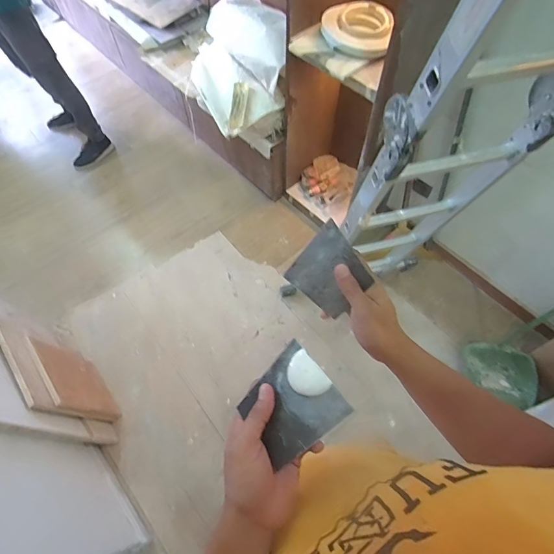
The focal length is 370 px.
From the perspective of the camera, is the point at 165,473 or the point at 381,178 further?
the point at 165,473

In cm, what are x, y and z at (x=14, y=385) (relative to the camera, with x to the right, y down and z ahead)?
(-74.8, 31.0, 104.5)

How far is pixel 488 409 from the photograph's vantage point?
415mm

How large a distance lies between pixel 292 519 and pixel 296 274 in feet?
0.94

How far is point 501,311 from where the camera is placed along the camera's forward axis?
1656 mm

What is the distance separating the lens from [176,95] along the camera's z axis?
2134 millimetres

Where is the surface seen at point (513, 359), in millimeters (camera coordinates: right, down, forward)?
(949, 332, 1472)

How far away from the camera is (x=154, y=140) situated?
2.22 m

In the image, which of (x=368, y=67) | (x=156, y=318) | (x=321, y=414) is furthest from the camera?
(x=156, y=318)

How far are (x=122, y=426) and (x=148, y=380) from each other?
0.19 meters

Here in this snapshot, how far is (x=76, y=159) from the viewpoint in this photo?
7.286 feet

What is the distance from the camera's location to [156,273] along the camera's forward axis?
1.81 metres

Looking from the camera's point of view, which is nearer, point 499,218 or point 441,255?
point 499,218

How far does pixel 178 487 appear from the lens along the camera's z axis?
53.22 inches

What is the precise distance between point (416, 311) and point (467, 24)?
1327mm

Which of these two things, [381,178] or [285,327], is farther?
[285,327]

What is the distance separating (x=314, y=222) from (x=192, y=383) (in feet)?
3.28

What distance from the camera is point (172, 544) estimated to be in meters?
1.28

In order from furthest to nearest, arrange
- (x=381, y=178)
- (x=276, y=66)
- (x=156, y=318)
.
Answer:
(x=156, y=318)
(x=276, y=66)
(x=381, y=178)

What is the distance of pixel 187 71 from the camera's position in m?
1.90

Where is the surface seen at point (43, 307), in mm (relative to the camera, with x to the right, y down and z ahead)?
(-1090, 144, 1710)

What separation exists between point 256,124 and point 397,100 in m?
1.15

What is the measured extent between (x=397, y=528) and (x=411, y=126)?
0.59 meters
